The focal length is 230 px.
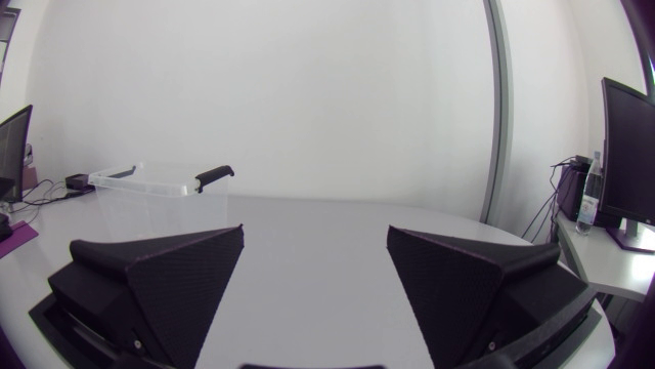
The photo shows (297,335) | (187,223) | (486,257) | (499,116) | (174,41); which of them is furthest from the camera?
(174,41)

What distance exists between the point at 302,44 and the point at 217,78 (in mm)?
325

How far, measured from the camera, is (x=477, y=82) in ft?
2.360

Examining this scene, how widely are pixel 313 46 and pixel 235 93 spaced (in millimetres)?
314

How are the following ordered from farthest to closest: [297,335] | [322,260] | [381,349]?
[322,260]
[297,335]
[381,349]

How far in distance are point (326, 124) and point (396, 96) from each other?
0.263 metres

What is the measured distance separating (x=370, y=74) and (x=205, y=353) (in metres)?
0.832

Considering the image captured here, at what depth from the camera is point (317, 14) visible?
0.686 m

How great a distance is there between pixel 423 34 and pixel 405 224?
2.233 feet

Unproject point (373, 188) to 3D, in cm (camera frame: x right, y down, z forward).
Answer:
(19.4, 5.4, 80.8)

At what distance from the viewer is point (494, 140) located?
56.3cm

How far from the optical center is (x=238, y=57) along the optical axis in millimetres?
720

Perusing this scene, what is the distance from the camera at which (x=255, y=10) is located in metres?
0.681

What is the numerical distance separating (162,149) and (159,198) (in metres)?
0.675

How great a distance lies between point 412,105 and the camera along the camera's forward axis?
0.748 m

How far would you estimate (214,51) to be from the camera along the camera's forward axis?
2.339 feet

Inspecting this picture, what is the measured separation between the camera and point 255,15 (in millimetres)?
685

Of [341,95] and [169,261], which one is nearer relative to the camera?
[169,261]

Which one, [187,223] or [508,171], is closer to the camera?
[187,223]

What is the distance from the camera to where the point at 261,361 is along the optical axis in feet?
0.648

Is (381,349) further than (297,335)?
No

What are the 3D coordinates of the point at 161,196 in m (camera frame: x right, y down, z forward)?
(-0.213, 0.032, 0.264)

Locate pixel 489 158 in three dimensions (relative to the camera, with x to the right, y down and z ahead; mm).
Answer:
(714, -60, 779)
